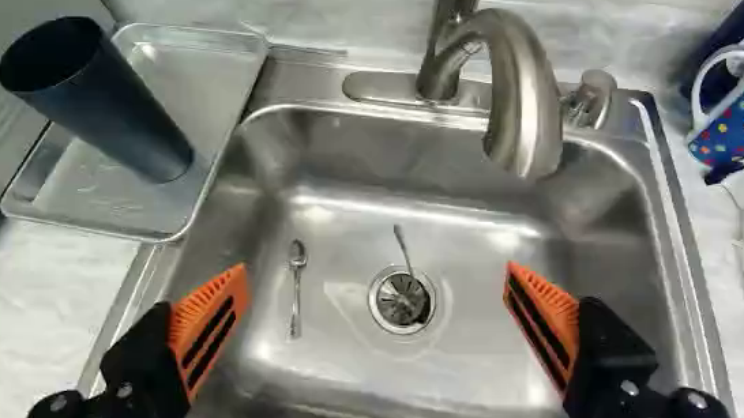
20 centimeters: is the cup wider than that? No
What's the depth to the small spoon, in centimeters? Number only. 55.4
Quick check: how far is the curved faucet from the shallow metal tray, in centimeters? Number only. 39.9
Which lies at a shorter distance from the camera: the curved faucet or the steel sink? curved faucet
